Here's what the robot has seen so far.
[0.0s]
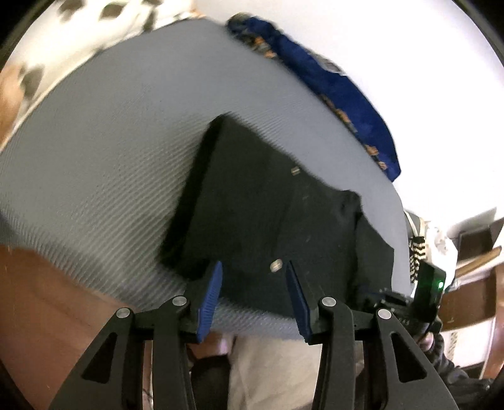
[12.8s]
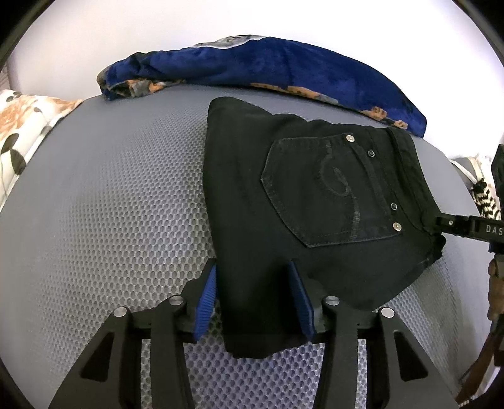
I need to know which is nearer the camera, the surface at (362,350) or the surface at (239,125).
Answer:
the surface at (362,350)
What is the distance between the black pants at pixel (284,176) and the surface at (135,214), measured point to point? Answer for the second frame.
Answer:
5.1 inches
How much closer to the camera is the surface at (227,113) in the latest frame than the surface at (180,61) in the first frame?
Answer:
1.4 inches
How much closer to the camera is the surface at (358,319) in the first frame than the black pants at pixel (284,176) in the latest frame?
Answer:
3.5 inches
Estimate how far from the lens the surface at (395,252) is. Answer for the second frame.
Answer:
5.1 inches
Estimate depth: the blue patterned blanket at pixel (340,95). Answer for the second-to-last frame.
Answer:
17.4 inches
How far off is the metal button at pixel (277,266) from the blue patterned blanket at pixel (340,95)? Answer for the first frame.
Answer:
20.8 inches
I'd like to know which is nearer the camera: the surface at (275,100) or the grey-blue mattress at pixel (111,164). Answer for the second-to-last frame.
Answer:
the grey-blue mattress at pixel (111,164)
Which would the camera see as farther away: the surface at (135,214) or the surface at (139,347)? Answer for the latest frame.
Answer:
the surface at (135,214)
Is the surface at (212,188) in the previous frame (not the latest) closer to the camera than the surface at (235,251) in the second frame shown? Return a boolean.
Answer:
false
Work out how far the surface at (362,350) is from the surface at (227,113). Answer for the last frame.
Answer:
9.3 inches
